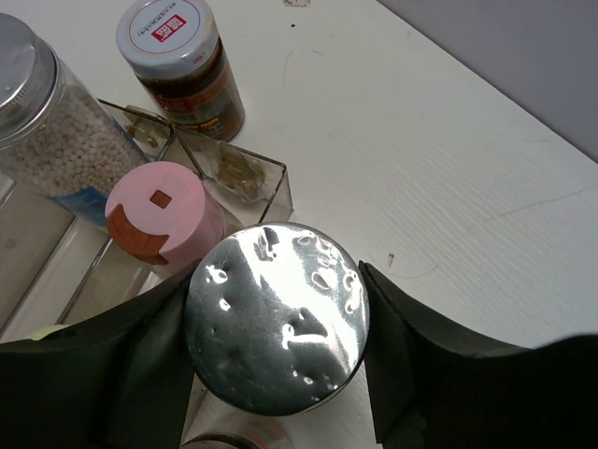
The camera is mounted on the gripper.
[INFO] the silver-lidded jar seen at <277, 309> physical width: 5.3 cm.
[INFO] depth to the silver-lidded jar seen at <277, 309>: 10.4 cm.
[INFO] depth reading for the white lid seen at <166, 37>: 21.7 cm.
